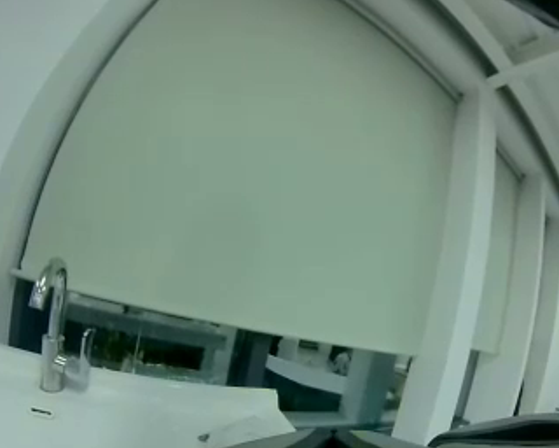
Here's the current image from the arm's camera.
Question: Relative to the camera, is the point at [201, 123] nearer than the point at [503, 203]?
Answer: Yes

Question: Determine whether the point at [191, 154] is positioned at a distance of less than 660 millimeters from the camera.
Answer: No

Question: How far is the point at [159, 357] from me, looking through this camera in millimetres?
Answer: About 1175 millimeters

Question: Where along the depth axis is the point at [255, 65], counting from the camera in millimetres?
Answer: About 953 millimeters

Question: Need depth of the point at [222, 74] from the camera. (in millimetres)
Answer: About 901 millimeters

